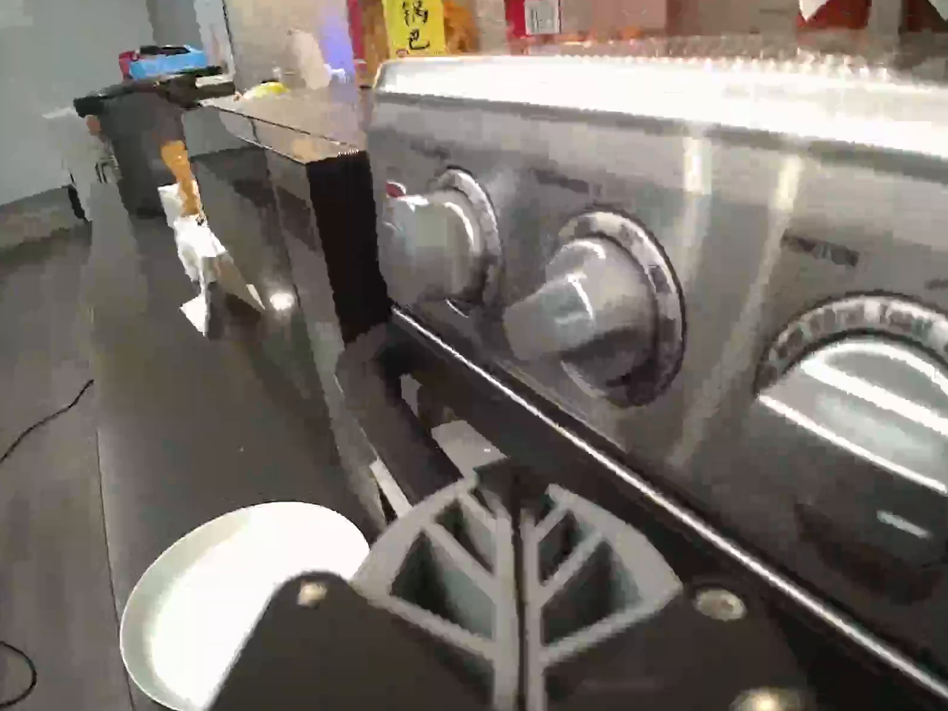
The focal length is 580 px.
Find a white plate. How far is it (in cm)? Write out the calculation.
Position in the image: (193, 609)
Edges: (133, 679), (319, 506)
Apparent size = √((319 - 133)² + (679 - 506)²) = 254 px
Actual size ≈ 18.0 cm
Distance from the camera = focal length × actual size / apparent size = 580 × 18.0 / 254 = 41.1 cm
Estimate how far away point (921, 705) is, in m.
0.10
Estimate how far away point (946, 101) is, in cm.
8.1
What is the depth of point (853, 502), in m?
0.10
